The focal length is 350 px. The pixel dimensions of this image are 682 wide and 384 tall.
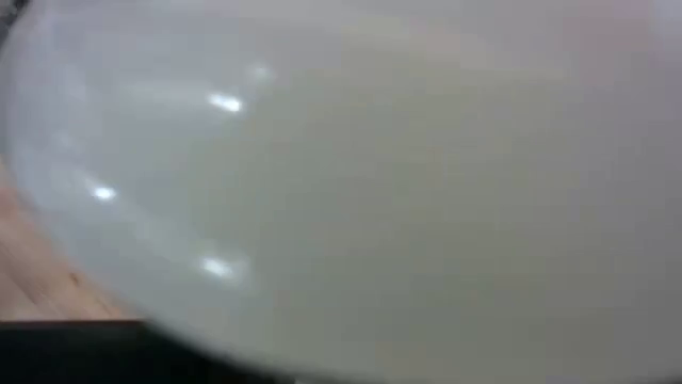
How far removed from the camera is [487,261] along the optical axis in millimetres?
104

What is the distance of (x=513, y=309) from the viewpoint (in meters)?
0.062

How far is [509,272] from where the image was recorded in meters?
0.101

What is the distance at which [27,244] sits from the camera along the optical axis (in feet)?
1.047

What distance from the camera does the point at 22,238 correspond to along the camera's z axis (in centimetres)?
31.9

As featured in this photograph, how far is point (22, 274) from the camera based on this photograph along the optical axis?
352 mm

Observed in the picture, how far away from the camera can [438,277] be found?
88mm

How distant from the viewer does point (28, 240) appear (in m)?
0.314

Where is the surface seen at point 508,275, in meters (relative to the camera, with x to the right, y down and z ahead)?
(0.050, 0.025, 0.102)

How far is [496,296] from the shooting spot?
0.219 feet
